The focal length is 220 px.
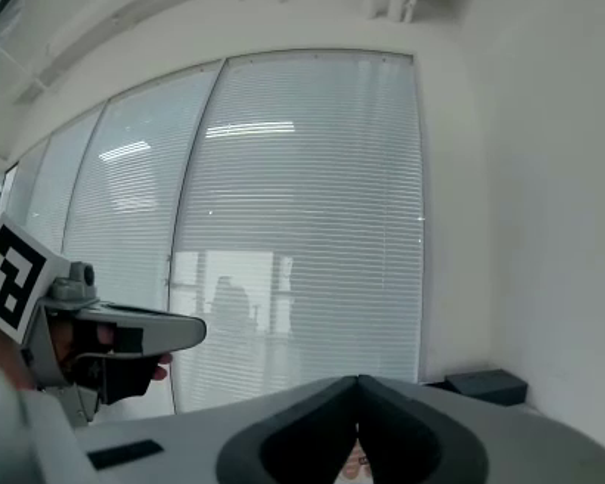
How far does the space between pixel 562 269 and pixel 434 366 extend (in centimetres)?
55.5

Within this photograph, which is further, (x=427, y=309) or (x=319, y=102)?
(x=319, y=102)

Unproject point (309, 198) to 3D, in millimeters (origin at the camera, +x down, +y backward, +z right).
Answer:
(-171, -886, 23)

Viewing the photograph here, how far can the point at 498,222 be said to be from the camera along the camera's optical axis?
2.121 ft

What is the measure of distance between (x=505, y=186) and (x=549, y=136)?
0.26 meters

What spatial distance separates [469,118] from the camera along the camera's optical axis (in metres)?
0.81

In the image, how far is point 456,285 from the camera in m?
0.69

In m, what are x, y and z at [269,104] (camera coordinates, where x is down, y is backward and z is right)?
(-0.658, -1.027, -0.180)

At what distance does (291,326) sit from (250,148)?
2.533 feet

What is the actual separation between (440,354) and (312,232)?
680 millimetres

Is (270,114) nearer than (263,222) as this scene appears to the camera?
No

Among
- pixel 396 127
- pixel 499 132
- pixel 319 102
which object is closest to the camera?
pixel 499 132

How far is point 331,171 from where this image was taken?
89.2cm

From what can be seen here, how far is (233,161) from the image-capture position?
992mm

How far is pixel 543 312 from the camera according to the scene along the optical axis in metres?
0.37

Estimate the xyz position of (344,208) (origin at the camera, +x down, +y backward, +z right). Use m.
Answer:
(-0.130, -0.851, 0.158)

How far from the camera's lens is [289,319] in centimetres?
81.0

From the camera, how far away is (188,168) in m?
1.04

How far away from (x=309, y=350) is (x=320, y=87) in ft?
3.83

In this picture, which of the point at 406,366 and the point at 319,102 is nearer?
the point at 406,366

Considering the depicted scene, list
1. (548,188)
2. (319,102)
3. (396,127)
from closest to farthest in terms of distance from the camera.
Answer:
(548,188) < (396,127) < (319,102)

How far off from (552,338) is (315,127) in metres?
1.15

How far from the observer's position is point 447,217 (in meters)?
0.75
